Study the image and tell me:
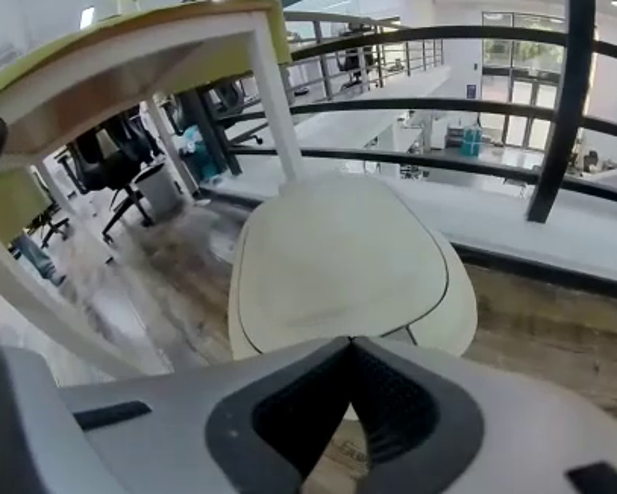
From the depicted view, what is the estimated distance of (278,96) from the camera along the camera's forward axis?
1.792ft

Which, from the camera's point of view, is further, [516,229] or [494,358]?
[516,229]

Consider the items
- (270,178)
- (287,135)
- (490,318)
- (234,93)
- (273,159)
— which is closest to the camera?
(490,318)

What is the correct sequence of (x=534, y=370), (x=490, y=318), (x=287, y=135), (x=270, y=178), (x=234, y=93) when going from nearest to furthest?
(x=534, y=370) → (x=490, y=318) → (x=287, y=135) → (x=270, y=178) → (x=234, y=93)

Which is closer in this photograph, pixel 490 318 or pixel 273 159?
pixel 490 318

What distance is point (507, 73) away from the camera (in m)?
3.568

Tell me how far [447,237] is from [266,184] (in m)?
0.855

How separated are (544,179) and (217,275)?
1106mm

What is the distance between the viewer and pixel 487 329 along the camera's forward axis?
1.439 ft

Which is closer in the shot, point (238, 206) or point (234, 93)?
point (238, 206)

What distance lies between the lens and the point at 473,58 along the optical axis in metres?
3.817

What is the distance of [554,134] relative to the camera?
298 millimetres

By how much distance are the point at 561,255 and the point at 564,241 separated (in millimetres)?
59

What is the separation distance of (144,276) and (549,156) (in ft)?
5.113

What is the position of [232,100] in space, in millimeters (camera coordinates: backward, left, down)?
(-1450, 581, -1028)

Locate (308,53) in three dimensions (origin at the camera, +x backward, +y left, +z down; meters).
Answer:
(-0.555, 0.023, -0.578)

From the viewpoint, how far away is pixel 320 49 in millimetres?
526

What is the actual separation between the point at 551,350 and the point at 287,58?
1.005 meters

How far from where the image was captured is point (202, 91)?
99.3 centimetres

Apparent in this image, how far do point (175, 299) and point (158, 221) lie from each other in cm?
79.6

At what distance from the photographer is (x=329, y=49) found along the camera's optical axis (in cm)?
51.1

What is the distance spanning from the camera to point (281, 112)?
1.882 feet

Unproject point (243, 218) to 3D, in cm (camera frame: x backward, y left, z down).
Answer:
(-110.9, 31.9, -13.3)
